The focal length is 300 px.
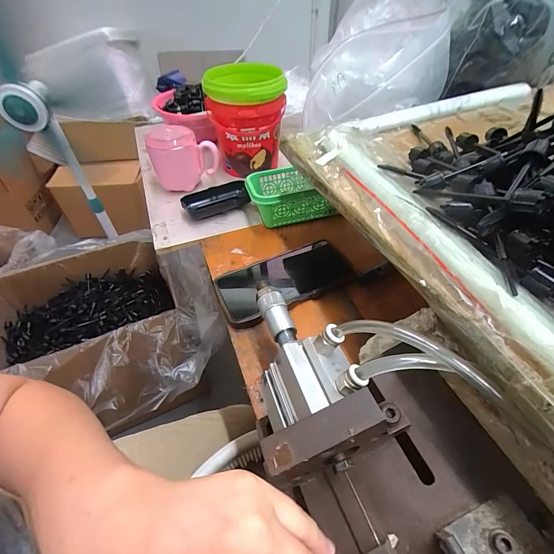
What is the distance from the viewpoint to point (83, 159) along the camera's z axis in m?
1.463

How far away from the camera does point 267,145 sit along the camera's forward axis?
1.724ft

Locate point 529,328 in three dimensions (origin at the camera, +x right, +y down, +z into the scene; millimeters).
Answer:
(126, 26, 151)

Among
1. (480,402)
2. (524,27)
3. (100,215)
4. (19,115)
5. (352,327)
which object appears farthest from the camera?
(100,215)

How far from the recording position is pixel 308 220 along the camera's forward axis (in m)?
0.462

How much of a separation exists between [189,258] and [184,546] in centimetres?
76.1

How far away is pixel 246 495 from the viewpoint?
0.136 metres

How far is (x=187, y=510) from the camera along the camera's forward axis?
133 mm

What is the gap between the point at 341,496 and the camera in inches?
8.04

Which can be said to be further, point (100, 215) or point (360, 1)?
point (100, 215)

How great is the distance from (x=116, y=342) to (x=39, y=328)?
30.2 centimetres

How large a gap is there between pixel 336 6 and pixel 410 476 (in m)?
1.939

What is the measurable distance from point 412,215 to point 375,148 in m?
0.127

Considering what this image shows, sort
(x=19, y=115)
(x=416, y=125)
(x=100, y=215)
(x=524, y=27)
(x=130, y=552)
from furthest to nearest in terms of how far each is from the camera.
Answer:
(x=100, y=215)
(x=19, y=115)
(x=524, y=27)
(x=416, y=125)
(x=130, y=552)

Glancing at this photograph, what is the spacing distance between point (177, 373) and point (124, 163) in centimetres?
124.1

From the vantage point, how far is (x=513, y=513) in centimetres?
17.2

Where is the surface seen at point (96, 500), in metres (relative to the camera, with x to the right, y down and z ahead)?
(-0.086, 0.106, 0.143)

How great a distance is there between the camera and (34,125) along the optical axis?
0.783 metres

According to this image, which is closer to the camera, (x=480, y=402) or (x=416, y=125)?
(x=480, y=402)

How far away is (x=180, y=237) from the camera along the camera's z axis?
0.447 meters

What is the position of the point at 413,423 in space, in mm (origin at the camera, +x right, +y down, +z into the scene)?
(99, 106, 218)

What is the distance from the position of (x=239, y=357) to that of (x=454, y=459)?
7.73 inches

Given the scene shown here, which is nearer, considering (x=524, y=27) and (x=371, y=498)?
(x=371, y=498)
